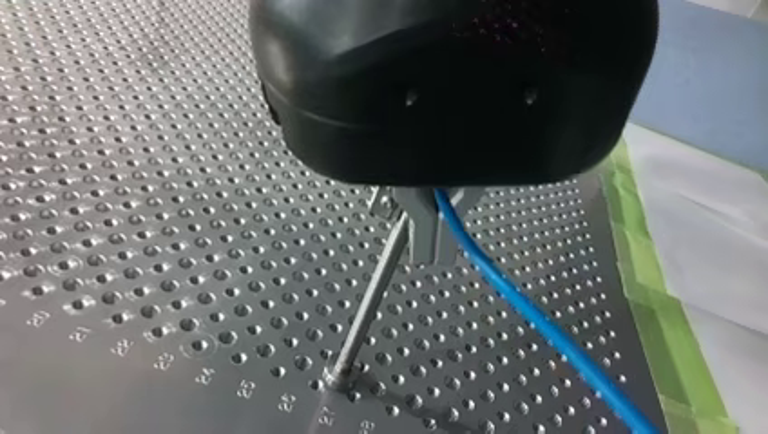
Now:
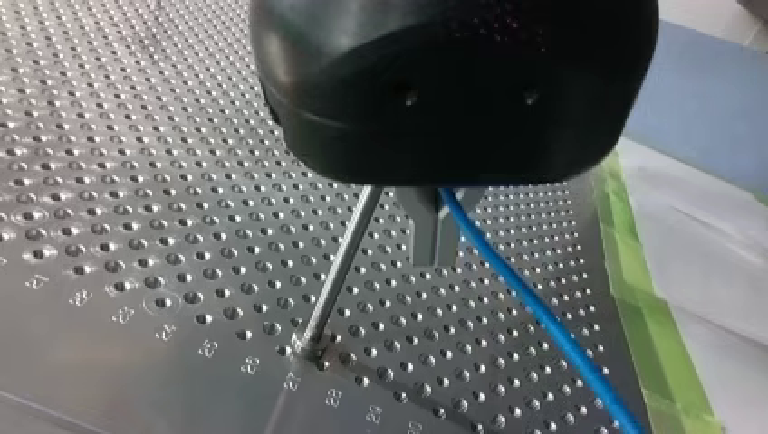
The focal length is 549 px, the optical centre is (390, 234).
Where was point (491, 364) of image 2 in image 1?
[514, 381]
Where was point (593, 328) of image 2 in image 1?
[609, 335]
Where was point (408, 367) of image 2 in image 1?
[435, 392]
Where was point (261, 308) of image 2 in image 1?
[292, 342]
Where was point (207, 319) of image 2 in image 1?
[242, 358]
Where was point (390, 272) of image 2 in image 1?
[410, 292]
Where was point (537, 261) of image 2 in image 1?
[551, 268]
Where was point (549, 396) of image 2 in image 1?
[570, 410]
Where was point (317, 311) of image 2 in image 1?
[350, 343]
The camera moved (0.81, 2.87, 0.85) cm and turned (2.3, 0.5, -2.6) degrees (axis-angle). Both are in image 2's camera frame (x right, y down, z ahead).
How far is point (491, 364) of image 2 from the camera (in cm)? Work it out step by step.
Match in image 1: (514, 381)
Lens distortion: small
Without the rotation = (514, 381) rotated by (-2.3, -0.5, 2.6) degrees = (503, 410)
Shift in y = 410 - 364 = 46 px
Pixels from centre = 410 - 234 = 176 px
Depth = (focal length · move down - pixels from centre · move ahead) / shift = (549 · 2.87 - 176 · 0.85) / 46 = (1575.63 - 149.6) / 46 = 1426.03 / 46 = 31.0 cm
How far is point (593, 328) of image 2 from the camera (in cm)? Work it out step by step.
Match in image 1: (609, 335)
Lens distortion: small
Without the rotation = (609, 335) rotated by (-2.3, -0.5, 2.6) degrees = (600, 367)
Shift in y = 367 - 328 = 39 px
Pixels from centre = 367 - 234 = 133 px
Depth = (focal length · move down - pixels from centre · move ahead) / shift = (549 · 2.87 - 133 · 0.85) / 39 = (1575.63 - 113.05) / 39 = 1462.58 / 39 = 37.5 cm
